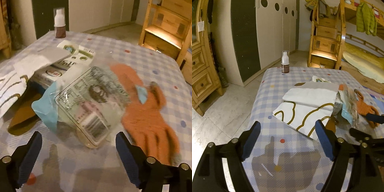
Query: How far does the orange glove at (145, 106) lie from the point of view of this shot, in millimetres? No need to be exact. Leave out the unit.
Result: 183
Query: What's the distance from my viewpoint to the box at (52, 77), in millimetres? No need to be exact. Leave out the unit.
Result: 148
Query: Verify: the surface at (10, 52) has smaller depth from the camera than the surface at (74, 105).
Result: no
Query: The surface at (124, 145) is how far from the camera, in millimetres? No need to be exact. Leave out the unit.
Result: 96
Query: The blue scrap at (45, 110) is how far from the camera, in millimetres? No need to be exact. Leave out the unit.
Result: 120
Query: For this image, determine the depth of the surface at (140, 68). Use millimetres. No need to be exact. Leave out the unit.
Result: 275
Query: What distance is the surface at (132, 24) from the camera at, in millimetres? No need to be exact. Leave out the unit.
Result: 2139
